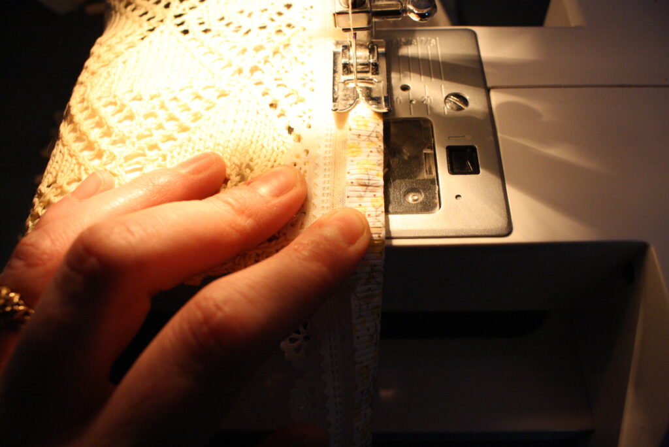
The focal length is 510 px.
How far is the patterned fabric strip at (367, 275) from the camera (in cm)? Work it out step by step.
Edge pixels: (361, 103), (369, 446)
True span ≈ 11.1 cm
Span in the image = sqrt((369 - 361)^2 + (446 - 103)^2) = 343 px
Distance from the camera = focal length * true span / span in the image = 510 * 11.1 / 343 = 16.5 cm
